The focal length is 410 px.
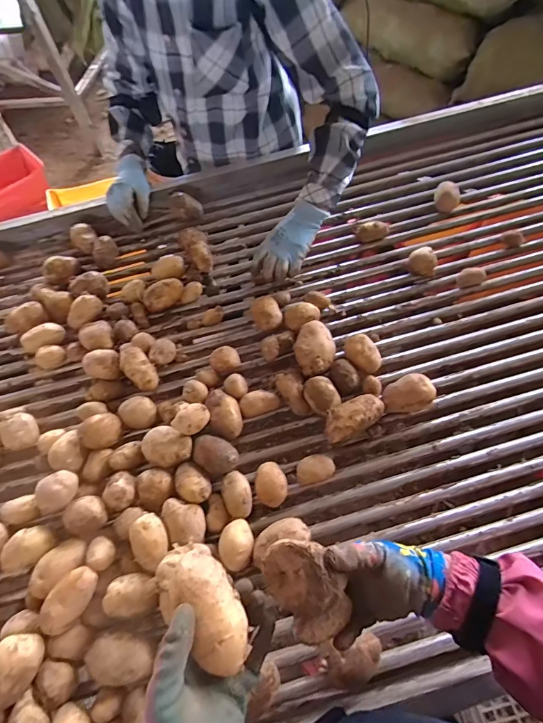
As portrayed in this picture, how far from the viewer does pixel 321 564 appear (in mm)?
388

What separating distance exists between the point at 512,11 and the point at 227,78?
1.488 meters

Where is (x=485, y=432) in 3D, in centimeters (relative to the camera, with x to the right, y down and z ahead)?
(34.6, 11.5, 66.5)

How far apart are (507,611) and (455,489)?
0.244 m

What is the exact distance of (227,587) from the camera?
0.388 metres

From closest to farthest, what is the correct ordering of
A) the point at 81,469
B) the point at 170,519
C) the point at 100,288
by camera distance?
the point at 170,519
the point at 81,469
the point at 100,288

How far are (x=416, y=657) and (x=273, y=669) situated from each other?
0.180 metres

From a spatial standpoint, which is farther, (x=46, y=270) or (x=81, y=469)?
(x=46, y=270)

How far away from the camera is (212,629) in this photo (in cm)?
35.9

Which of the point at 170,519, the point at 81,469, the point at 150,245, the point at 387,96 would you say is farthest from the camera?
the point at 387,96

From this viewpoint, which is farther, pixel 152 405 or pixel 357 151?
pixel 357 151

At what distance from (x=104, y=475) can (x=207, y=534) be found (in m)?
0.190

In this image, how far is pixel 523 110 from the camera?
1.047 m

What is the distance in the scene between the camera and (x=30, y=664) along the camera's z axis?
49.4cm

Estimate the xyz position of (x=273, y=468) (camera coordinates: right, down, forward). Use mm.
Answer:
(4, 162, 623)

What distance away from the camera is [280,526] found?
0.559 m

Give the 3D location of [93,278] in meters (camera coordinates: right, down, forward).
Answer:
(-0.358, -0.167, 0.828)

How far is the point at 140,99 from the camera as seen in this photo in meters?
0.948

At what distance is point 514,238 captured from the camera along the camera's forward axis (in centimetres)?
86.1

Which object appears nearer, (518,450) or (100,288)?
(518,450)

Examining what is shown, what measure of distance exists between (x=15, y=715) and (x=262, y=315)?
2.082ft

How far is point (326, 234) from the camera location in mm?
935

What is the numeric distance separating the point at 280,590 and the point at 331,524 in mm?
225
